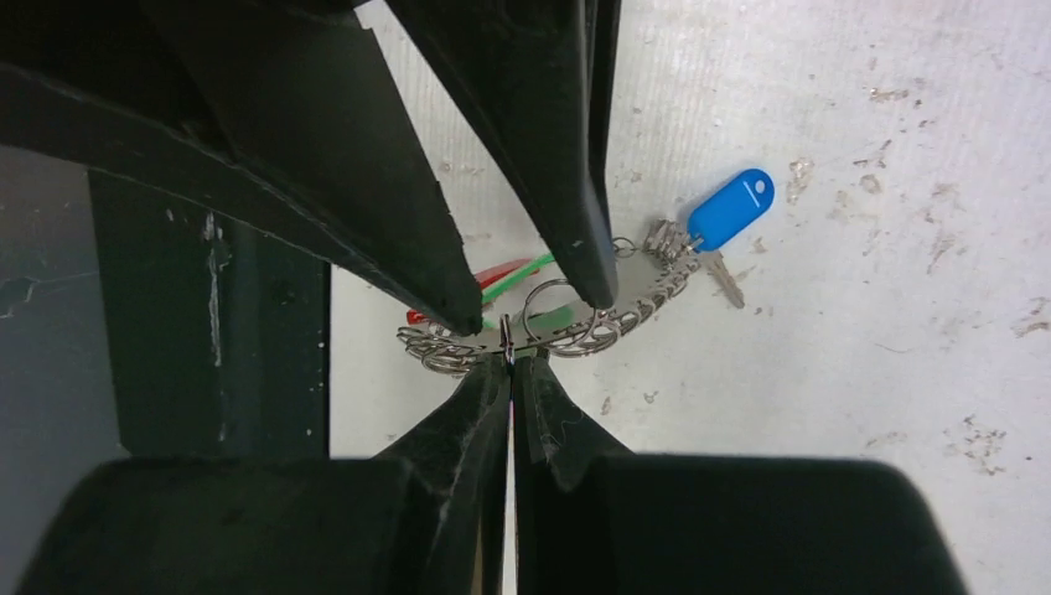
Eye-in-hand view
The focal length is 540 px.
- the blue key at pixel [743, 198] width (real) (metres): 0.02
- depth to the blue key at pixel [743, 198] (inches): 10
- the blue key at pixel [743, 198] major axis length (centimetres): 4
